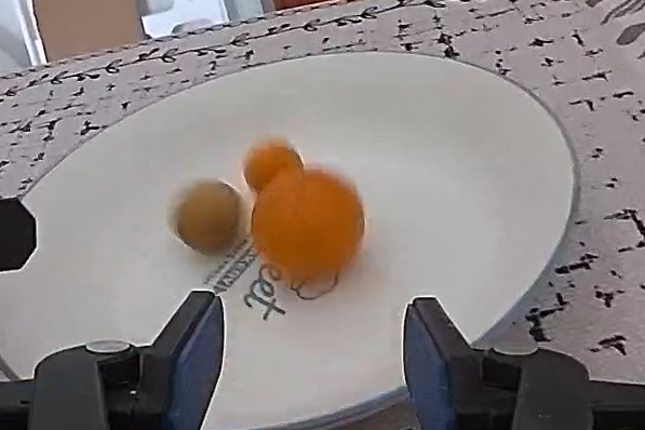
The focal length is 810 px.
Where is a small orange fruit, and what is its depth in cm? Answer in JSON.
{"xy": [308, 217], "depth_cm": 25.7}
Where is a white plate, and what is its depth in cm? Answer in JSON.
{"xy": [458, 163], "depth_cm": 29.6}
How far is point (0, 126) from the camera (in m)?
0.462
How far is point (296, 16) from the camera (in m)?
0.506
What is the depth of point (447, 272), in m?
0.259
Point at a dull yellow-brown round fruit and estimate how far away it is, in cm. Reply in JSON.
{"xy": [206, 213], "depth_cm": 29.1}
